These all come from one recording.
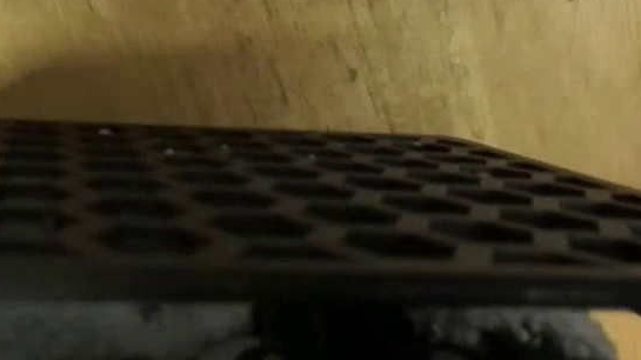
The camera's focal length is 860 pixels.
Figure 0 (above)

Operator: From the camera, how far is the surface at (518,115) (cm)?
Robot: Approx. 25.0 centimetres.
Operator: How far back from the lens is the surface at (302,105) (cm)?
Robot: Approx. 23.0 centimetres.
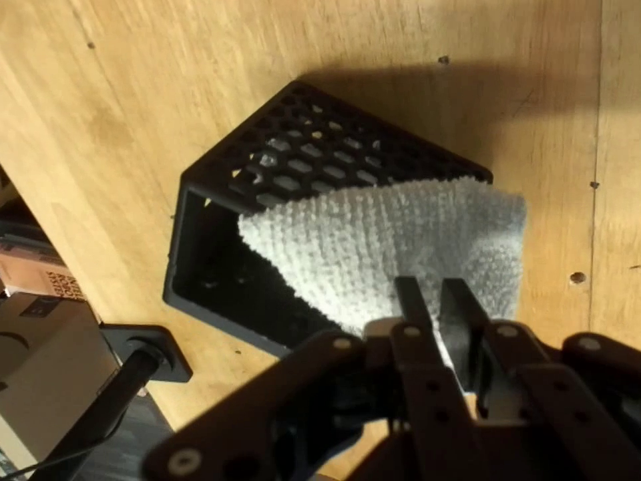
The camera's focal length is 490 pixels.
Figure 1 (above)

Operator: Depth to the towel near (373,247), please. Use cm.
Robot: Approx. 16.9 centimetres.
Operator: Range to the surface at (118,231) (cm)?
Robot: Approx. 43.3 centimetres.
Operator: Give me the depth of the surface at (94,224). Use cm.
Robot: Approx. 43.7 centimetres.
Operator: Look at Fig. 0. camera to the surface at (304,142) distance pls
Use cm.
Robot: Approx. 20.4 centimetres.
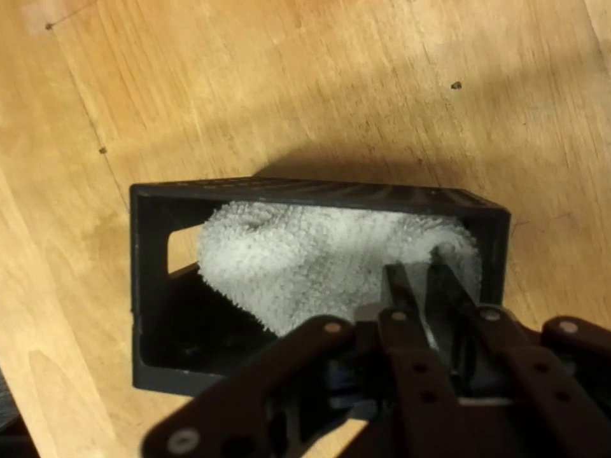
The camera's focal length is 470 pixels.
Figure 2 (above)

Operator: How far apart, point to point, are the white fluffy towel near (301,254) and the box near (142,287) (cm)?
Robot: Approx. 6.4 centimetres.
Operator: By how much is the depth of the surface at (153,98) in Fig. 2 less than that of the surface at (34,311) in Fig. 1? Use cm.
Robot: 80.0 centimetres.
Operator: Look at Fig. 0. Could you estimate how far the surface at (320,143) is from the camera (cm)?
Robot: Approx. 20.5 centimetres.
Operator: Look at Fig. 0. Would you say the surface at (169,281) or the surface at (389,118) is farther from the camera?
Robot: The surface at (389,118).
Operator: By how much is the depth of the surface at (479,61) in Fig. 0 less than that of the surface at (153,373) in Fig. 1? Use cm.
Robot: 27.1 centimetres.
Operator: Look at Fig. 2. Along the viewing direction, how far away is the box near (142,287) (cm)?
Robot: Approx. 18.8 centimetres.
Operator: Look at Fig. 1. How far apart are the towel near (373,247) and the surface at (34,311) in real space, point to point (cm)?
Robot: Approx. 115.3 centimetres.
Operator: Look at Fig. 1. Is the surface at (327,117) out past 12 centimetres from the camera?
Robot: Yes.
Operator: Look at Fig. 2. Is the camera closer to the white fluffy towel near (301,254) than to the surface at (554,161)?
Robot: Yes.
